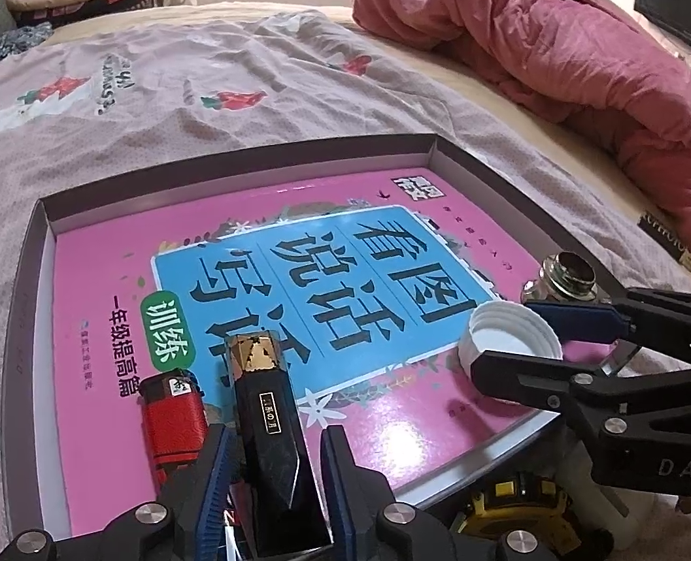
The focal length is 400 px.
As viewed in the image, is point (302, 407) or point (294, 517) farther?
point (302, 407)

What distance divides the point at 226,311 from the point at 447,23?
856 mm

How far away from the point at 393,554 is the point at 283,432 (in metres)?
0.06

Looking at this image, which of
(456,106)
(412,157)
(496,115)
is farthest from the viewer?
(496,115)

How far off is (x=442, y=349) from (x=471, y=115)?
1.190 ft

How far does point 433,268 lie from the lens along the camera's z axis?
22.9cm

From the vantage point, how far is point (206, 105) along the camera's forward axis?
37.5 centimetres

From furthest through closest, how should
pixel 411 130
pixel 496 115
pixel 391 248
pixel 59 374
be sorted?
pixel 496 115 > pixel 411 130 > pixel 391 248 > pixel 59 374

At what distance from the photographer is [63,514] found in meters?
0.10

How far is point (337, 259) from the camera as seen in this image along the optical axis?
0.724ft

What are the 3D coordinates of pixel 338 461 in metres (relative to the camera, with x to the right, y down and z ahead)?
(-0.001, 0.046, 0.095)

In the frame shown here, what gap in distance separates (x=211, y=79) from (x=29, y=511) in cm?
48.8

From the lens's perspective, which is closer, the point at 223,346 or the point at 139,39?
the point at 223,346

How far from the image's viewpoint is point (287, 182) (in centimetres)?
27.6

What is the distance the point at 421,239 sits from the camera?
249 mm

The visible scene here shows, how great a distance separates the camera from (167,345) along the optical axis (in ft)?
0.53

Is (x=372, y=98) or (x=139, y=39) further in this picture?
(x=139, y=39)

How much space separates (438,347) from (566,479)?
0.09m

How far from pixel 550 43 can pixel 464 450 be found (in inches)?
28.47

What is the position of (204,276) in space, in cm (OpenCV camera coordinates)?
(-7.1, -0.3, 19.8)

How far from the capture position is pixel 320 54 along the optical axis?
606mm

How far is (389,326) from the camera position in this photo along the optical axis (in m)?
0.19

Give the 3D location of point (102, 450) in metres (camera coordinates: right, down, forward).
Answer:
(-0.089, 0.062, 0.119)
